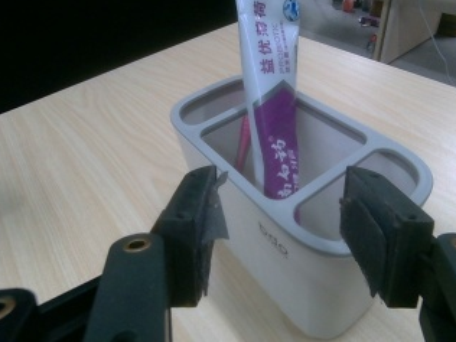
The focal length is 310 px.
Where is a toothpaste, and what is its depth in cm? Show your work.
Pixel: (269, 13)
Edge pixels: (246, 97), (295, 97)
Size in the image = 295 − 246 = 49 px
Actual size ≈ 2.9 cm
Depth = focal length × actual size / size in the image = 310 × 2.9 / 49 = 18.3 cm
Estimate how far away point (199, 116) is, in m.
0.210
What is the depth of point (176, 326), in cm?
21.5
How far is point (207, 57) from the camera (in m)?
0.508
